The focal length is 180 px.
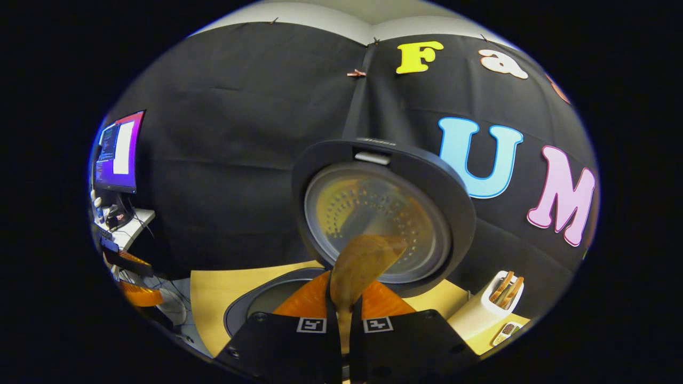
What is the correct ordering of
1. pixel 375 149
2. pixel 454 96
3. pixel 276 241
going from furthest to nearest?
1. pixel 276 241
2. pixel 454 96
3. pixel 375 149

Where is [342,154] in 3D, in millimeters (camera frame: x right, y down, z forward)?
(0, -47, 165)

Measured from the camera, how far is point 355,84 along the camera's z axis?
0.95 meters

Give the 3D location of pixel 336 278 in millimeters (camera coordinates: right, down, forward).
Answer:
(-3, 54, 88)

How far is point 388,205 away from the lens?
0.588ft

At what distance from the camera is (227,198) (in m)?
0.74

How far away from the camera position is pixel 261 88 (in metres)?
0.65

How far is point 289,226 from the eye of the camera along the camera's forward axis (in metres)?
1.01

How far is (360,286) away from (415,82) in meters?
0.99

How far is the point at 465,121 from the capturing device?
52.2cm

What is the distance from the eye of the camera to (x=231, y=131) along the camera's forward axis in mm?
655

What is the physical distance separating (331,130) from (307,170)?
34.78 inches

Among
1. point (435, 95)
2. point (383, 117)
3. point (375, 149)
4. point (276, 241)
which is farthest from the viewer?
point (276, 241)

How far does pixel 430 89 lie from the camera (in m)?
0.60

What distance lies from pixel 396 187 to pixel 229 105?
2.970 feet

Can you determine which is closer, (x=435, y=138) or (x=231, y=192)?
(x=435, y=138)

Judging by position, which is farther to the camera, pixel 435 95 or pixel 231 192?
pixel 231 192

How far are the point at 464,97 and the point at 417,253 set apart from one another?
31.08 inches

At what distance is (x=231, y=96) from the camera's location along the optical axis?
0.58m

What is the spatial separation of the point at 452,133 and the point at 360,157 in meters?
0.68

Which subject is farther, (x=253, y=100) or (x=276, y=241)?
(x=276, y=241)

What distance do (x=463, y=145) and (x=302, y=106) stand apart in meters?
0.85

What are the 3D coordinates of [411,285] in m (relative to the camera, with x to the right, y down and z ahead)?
(0.093, 0.137, 0.188)
